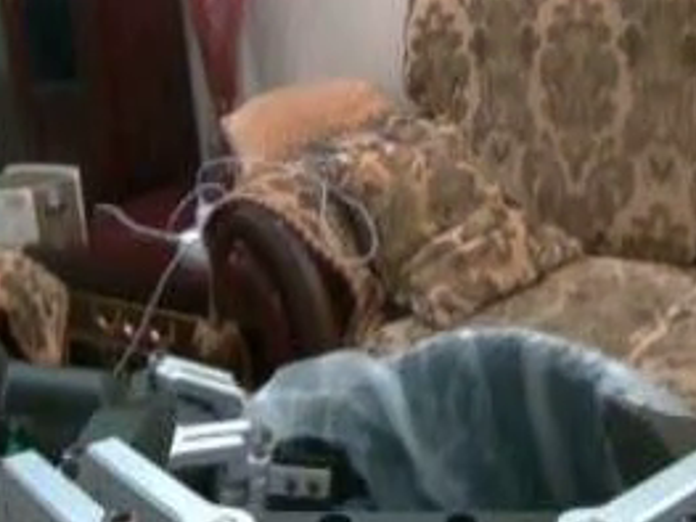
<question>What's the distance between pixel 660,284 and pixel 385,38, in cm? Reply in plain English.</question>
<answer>Taking depth into account, pixel 660,284 and pixel 385,38 are 115.2 cm apart.</answer>
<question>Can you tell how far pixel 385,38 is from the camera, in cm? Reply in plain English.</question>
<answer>Seen from the camera, pixel 385,38 lies at a depth of 261.7 cm.</answer>
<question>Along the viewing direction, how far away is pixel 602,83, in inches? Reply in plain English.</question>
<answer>From where the picture was taken, pixel 602,83 is about 73.8 in away.</answer>
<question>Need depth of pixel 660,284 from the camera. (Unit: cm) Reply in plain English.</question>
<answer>The z-distance from the camera to pixel 660,284 is 174.2 cm.</answer>
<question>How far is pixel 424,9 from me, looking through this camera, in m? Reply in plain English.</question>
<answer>Pixel 424,9 has a depth from the camera of 2.141 m.</answer>
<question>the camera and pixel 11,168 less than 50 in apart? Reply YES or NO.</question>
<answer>NO</answer>
